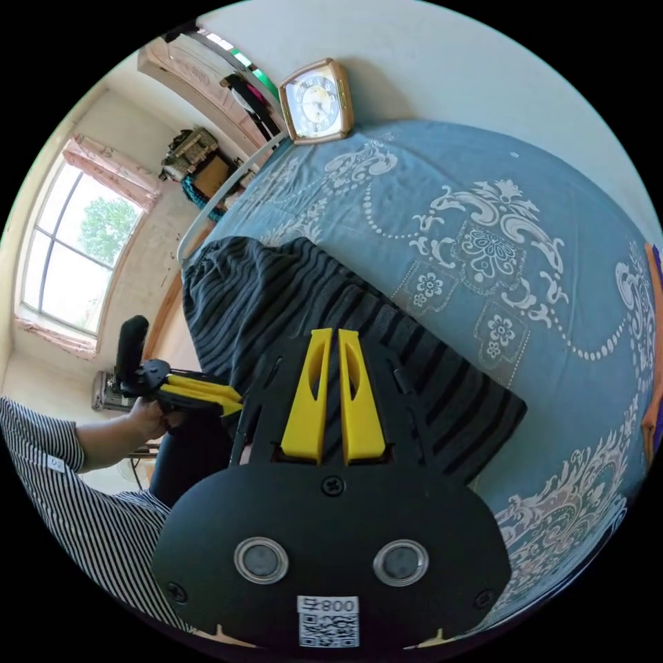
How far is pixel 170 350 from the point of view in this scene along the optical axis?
7.766 ft

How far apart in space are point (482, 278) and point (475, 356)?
12.5cm

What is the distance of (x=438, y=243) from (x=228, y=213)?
100.2 cm

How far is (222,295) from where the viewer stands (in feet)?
1.581

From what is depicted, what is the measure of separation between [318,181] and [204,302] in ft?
1.704

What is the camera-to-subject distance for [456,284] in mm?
261

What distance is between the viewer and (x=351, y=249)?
372 mm

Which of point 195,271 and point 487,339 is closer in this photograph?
point 487,339

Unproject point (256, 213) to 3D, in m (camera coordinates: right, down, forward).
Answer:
(-0.308, -0.489, 0.640)

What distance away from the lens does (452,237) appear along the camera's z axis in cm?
28.1

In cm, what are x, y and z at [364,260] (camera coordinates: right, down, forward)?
(5.7, -14.5, 35.0)

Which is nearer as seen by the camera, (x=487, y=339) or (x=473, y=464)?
(x=473, y=464)

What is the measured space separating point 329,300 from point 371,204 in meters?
0.282

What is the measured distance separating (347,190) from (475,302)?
43.3 centimetres

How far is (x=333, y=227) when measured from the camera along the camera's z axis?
1.364ft

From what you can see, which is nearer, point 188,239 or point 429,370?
point 429,370

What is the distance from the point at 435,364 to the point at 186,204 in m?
3.648

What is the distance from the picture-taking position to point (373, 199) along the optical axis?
386 millimetres

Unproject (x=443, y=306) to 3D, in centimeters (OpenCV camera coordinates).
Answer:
(16.2, -4.6, 26.3)

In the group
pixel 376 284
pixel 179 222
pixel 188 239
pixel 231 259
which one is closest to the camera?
pixel 376 284

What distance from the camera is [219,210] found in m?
2.015

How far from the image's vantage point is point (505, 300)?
219 millimetres

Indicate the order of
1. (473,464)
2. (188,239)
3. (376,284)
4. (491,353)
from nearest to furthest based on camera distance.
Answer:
(473,464), (491,353), (376,284), (188,239)
